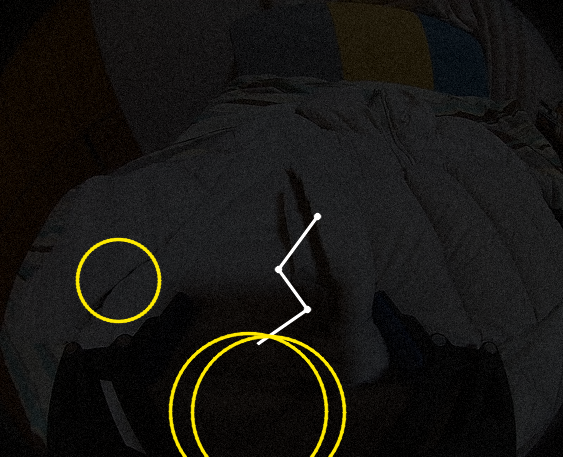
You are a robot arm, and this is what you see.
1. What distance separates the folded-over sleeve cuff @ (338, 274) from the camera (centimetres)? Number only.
8.2
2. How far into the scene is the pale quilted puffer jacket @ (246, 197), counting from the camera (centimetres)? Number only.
13.8
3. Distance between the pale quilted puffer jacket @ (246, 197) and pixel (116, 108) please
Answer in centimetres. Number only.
156.2
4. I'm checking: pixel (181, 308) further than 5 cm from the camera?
Yep.
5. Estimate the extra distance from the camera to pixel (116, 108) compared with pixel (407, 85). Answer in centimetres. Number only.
37.0
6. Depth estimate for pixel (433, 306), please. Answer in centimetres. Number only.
7.5
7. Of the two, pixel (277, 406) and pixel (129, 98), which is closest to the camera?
pixel (277, 406)
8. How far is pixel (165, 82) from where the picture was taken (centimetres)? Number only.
89.9
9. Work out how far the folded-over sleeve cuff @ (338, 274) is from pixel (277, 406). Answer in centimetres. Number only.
6.0
